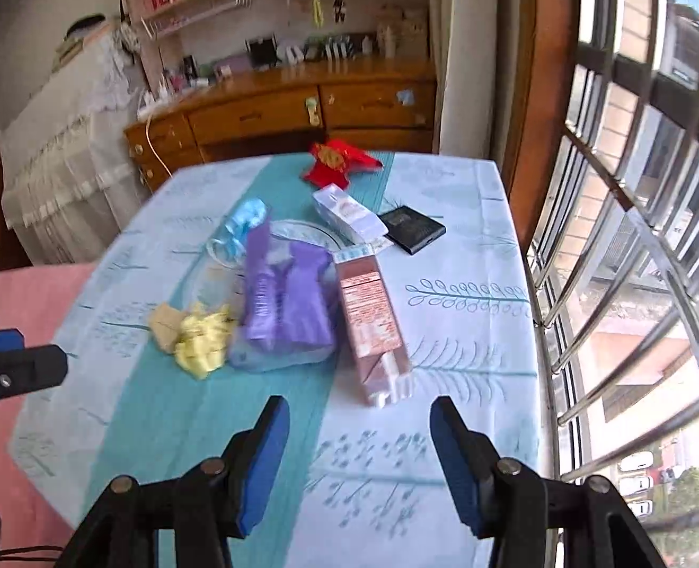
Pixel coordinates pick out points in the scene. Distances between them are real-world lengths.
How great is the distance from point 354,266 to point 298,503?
0.657 feet

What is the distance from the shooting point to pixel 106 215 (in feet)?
3.854

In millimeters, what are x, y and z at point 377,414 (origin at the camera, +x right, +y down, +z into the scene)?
(22, 104, 242)

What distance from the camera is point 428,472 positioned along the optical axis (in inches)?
8.08

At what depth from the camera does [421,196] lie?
43.2 cm

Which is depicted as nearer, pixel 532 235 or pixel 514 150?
pixel 514 150

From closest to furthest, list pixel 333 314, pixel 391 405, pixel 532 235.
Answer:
pixel 391 405, pixel 333 314, pixel 532 235

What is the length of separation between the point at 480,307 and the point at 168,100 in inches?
56.18

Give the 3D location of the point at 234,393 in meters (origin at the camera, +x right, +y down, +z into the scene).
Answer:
(-0.104, 0.097, 0.266)

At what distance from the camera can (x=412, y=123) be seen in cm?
86.8

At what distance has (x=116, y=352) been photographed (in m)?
0.312

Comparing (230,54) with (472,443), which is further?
(230,54)

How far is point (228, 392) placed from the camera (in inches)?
10.50

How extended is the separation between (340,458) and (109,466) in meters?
0.240

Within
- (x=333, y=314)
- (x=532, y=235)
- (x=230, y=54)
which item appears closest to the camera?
(x=333, y=314)

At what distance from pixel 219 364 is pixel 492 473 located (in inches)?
10.23

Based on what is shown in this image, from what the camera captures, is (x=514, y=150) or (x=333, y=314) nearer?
(x=333, y=314)

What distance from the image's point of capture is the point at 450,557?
6.23 inches

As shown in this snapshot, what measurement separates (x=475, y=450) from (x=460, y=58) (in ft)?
2.627

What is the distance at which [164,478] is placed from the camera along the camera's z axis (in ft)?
0.699

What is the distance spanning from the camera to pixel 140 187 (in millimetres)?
1207

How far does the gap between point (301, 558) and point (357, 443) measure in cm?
10.3

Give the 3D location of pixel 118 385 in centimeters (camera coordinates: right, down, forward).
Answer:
(-26.0, 10.4, 28.0)
